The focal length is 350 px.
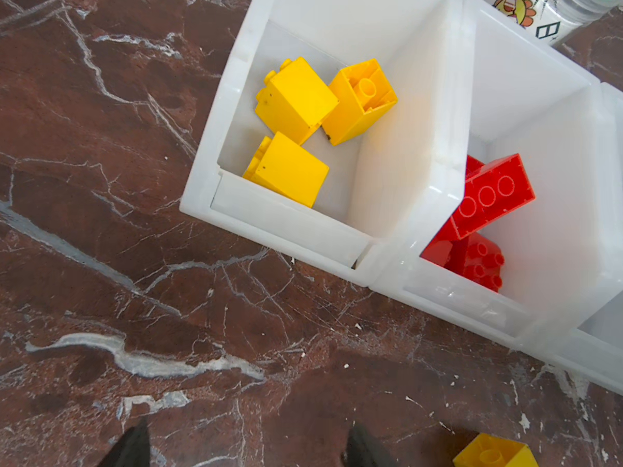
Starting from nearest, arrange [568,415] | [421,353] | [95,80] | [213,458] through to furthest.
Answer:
[213,458] < [95,80] < [421,353] < [568,415]

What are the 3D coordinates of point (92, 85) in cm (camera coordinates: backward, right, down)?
(-19.7, -13.5, -8.6)

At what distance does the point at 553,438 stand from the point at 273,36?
1.153ft

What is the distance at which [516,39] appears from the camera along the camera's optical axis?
263mm

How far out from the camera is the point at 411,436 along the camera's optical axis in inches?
9.32

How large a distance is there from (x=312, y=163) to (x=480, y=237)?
0.152 m

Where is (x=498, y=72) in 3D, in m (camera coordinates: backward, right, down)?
(-0.286, 0.130, -0.108)

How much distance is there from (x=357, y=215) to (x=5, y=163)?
0.692 feet

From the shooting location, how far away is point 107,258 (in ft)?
0.577

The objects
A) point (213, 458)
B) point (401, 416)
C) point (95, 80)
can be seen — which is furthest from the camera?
point (401, 416)

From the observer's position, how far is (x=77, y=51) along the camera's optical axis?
0.198 m

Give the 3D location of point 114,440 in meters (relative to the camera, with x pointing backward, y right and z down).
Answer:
(-0.156, -0.098, 0.098)

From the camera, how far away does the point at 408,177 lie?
0.675 ft

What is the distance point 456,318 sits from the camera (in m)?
0.236

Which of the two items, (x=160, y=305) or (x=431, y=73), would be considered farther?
(x=431, y=73)

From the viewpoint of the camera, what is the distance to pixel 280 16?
0.264 metres

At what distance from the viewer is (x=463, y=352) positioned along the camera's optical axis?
0.275m

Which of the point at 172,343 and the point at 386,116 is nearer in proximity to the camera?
the point at 172,343

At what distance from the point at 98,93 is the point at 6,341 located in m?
0.143

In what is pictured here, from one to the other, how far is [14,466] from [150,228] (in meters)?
0.125

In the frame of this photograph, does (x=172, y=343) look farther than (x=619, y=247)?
No

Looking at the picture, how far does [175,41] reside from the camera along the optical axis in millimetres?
232

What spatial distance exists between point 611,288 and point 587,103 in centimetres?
12.3
